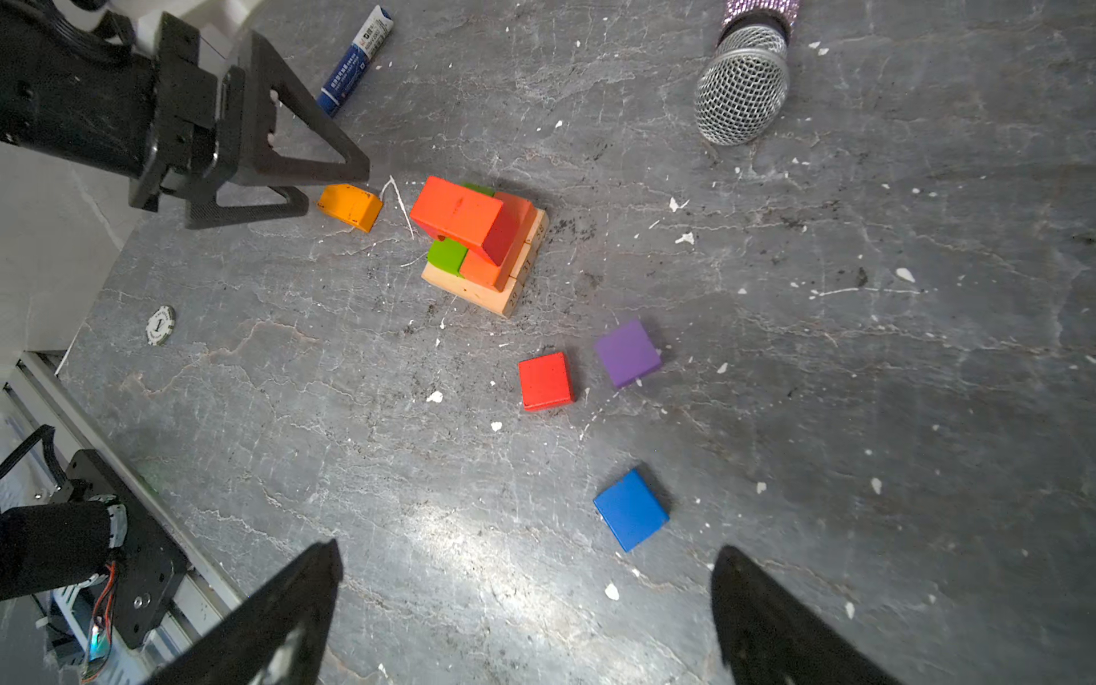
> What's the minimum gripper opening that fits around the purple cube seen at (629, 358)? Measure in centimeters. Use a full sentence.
The purple cube seen at (629, 358) has a width of 3.0 cm.
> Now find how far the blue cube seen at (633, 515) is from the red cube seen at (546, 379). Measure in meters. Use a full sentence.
The distance separating the red cube seen at (546, 379) and the blue cube seen at (633, 515) is roughly 0.087 m.
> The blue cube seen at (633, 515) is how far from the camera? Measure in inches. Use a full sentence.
The estimated depth of the blue cube seen at (633, 515) from the camera is 8.1 in.
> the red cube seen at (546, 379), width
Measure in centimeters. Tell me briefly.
The red cube seen at (546, 379) is roughly 3.1 cm across.
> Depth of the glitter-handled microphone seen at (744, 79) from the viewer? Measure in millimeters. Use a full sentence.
Looking through the camera, the glitter-handled microphone seen at (744, 79) is about 210 mm away.
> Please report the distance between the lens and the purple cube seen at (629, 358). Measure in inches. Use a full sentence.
From where the picture was taken, the purple cube seen at (629, 358) is about 8.9 in away.
